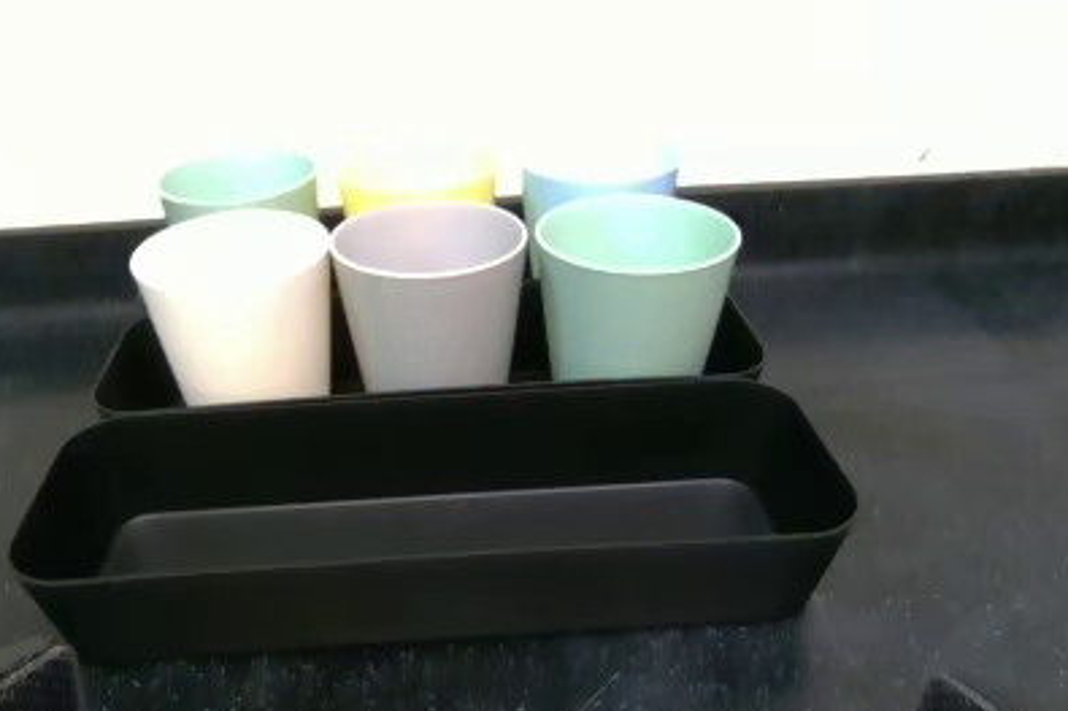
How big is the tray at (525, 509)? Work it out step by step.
Real span: about 26.6 cm
Edge pixels: (10, 546), (852, 489)
Span in pixels = sqrt((852 - 10)^2 + (546 - 489)^2) = 844 px
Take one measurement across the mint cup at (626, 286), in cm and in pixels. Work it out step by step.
Real span: about 7.1 cm
Edge pixels: (541, 290), (728, 282)
Span in pixels = sqrt((728 - 541)^2 + (290 - 282)^2) = 187 px
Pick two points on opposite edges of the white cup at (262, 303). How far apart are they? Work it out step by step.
Real span: about 6.8 cm
Edge pixels: (150, 312), (328, 299)
Span in pixels = sqrt((328 - 150)^2 + (312 - 299)^2) = 178 px
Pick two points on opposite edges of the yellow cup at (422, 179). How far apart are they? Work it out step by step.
Real span: about 7.9 cm
Edge pixels: (342, 187), (493, 172)
Span in pixels = sqrt((493 - 342)^2 + (187 - 172)^2) = 152 px
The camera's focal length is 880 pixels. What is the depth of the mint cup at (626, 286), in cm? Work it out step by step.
Depth = focal length * real span / span in pixels = 880 * 7.1 / 187 = 33.4 cm
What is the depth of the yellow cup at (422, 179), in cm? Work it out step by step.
Depth = focal length * real span / span in pixels = 880 * 7.9 / 152 = 45.7 cm
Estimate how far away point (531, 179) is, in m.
0.413
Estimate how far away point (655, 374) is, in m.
0.349
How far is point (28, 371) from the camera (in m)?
0.461
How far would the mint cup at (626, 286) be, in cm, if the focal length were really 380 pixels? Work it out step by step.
Depth = focal length * real span / span in pixels = 380 * 7.1 / 187 = 14.4 cm
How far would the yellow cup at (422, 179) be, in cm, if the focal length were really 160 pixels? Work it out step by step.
Depth = focal length * real span / span in pixels = 160 * 7.9 / 152 = 8.3 cm
